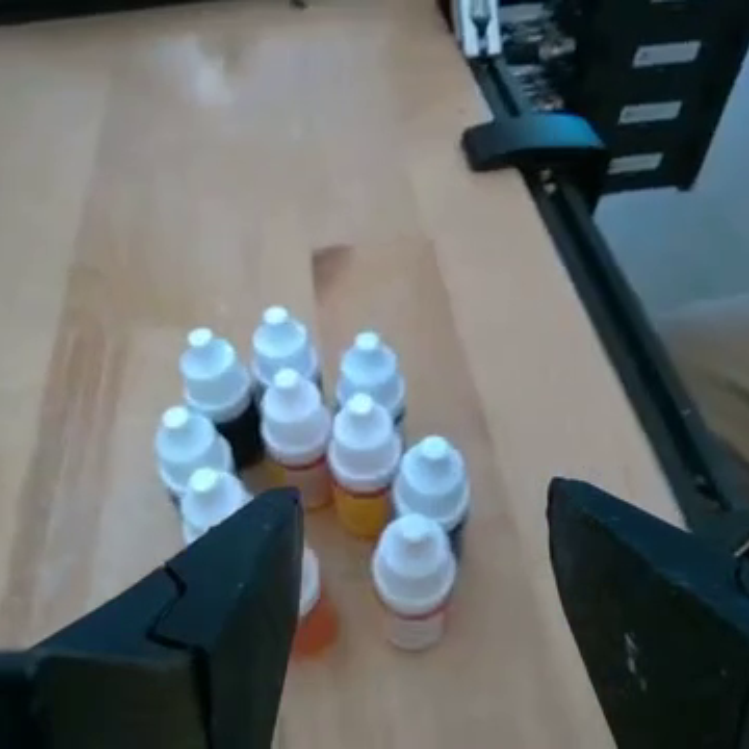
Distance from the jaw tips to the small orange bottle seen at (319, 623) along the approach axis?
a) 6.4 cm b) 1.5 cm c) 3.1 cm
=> c
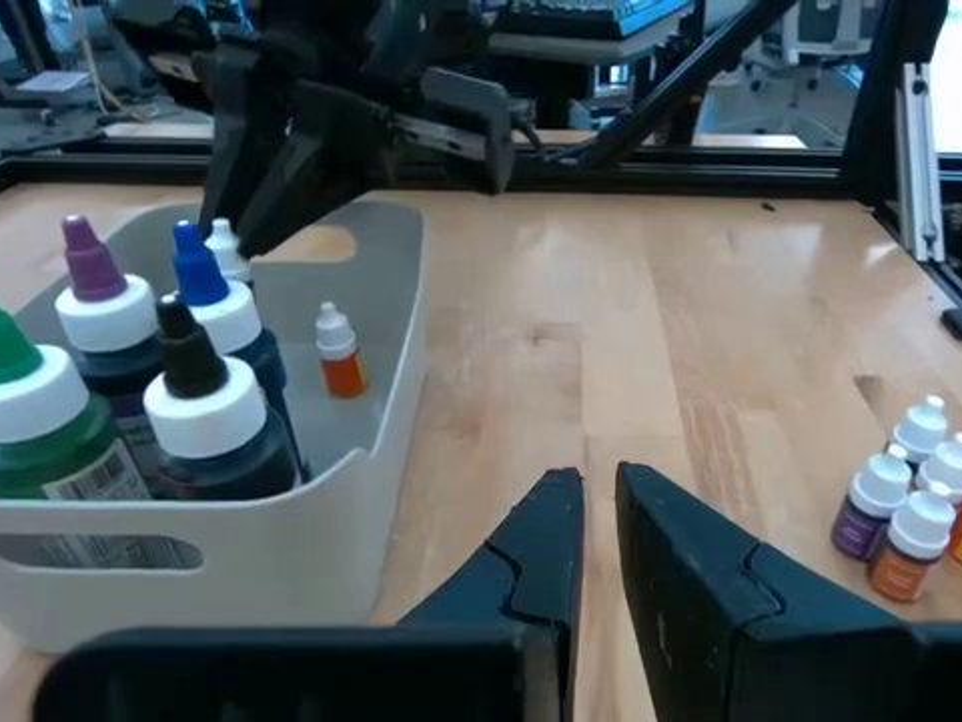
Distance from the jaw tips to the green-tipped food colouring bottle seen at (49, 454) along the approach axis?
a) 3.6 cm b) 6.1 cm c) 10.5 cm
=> b
